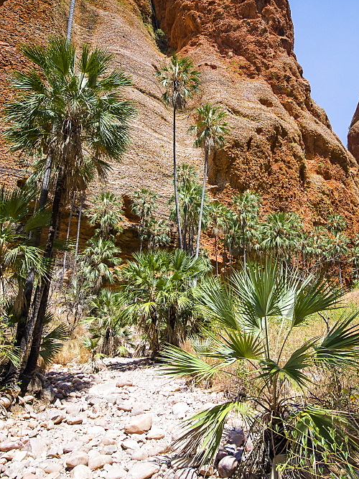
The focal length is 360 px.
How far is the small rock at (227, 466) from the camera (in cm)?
404.3
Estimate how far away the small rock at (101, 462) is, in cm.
452.7
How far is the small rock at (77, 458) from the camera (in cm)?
452.3
